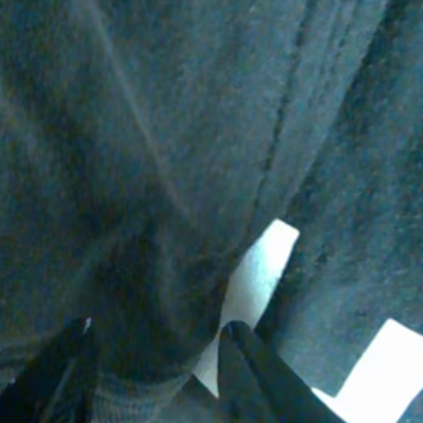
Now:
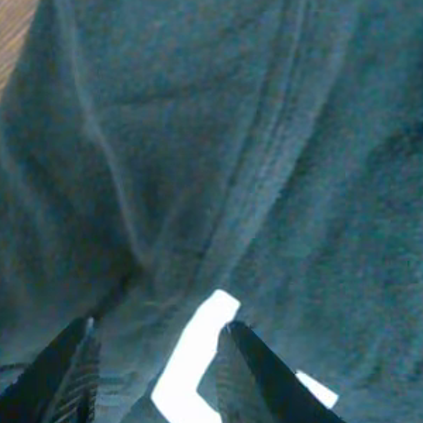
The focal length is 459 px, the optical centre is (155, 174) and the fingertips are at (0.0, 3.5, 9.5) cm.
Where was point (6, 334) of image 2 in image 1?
[6, 301]
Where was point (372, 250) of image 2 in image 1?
out of view
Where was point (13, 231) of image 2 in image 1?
[1, 168]
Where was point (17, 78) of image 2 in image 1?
out of view
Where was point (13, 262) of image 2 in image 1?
[7, 209]
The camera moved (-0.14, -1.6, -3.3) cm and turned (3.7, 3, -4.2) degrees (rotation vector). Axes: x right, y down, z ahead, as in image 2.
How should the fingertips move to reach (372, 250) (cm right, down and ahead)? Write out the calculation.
Same point in image 1: out of view, so can't triangulate
Estimated depth ≈ 10.5 cm
Right of the camera = (x − centre x) × depth / focal length = (372 − 155) × 10.5 / 459 = 5.0 cm
Down from the camera = (y − centre y) × depth / focal length = (250 − 174) × 10.5 / 459 = 1.7 cm
Offset = (right, down, depth) − fingertips = (5.0, 1.7, 10.5) − (0.0, 3.5, 9.5) = (5.0, -1.8, 1.0) cm
Between the fingers? no
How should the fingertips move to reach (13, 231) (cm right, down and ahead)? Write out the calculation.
Same point in image 1: (1, 168)
Lens distortion: small
Without the rotation = (1, 168) rotated by (-3.7, -3, 4.2) degrees = (-27, 185)
Shift in y = 185 − 231 = -46 px
Pixels from centre = 185 − 174 = 11 px
Depth = (focal length × move down − pixels from centre × move ahead) / shift = (459 × (-1.6) − 11 × (-3.3)) / (-46) = (-734.4 − (-36.3)) / (-46) = -698.1 / (-46) = 15.2 cm
Right of the camera = (x − centre x) × depth / focal length = (13 − 155) × 15.2 / 459 = -4.7 cm
Down from the camera = (y − centre y) × depth / focal length = (231 − 174) × 15.2 / 459 = 1.9 cm
Offset = (right, down, depth) − fingertips = (-4.7, 1.9, 15.2) − (0.0, 3.5, 9.5) = (-4.7, -1.6, 5.7) cm
Between the fingers? no
